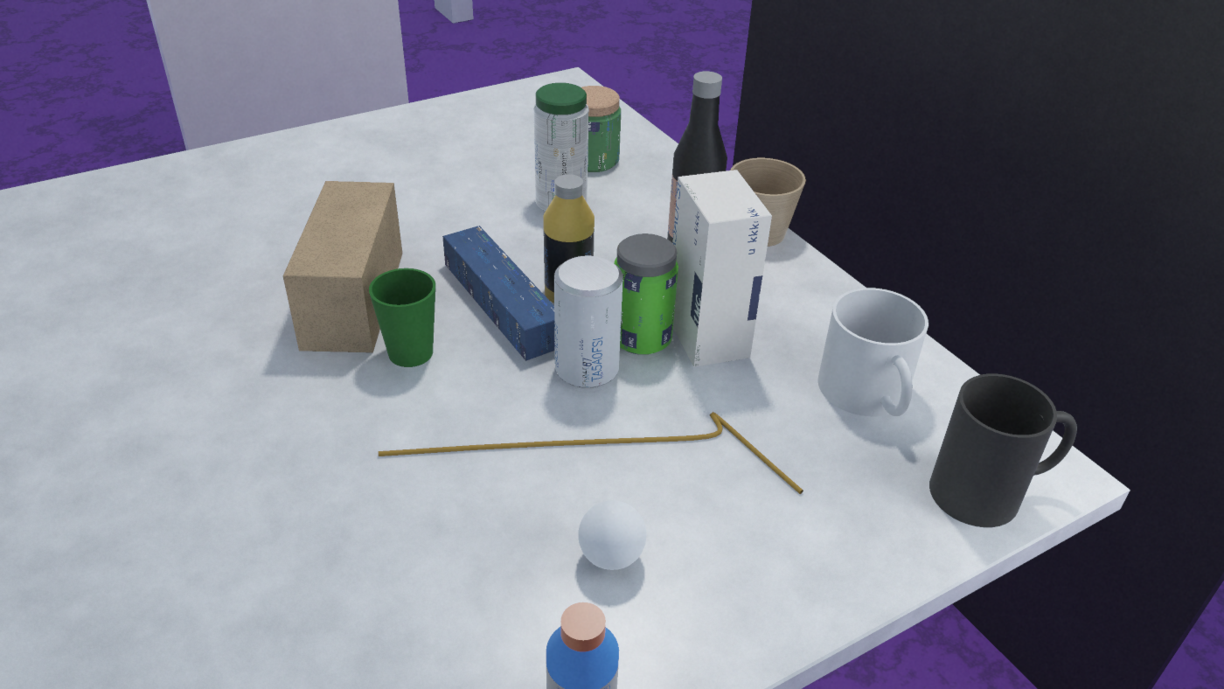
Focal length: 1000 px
What distance separates the surface at (540, 100) from the mug at (991, 459)?
[A] 45.3 cm [B] 65.2 cm [C] 93.7 cm
[B] 65.2 cm
Quick one: depth of the box at (502, 291)?
[A] 106.7 cm [B] 505.7 cm [C] 232.2 cm
[A] 106.7 cm
whats closer to the camera the surface at (438, 242) or the surface at (615, 287)
[A] the surface at (438, 242) [B] the surface at (615, 287)
[B] the surface at (615, 287)
So how far away from us is the surface at (401, 254) in this picture?
[A] 71.7 cm [B] 118.3 cm
[B] 118.3 cm
From the camera's point of view, how much farther is the surface at (921, 630) than the can at (587, 321)?
[A] 76.8 cm [B] 20.5 cm [C] 39.7 cm
[A] 76.8 cm
How far apart are the can at (587, 321) and the box at (502, 291) in real space, point to point?
[A] 15.1 cm [B] 3.6 cm [C] 7.4 cm [D] 30.8 cm
[A] 15.1 cm
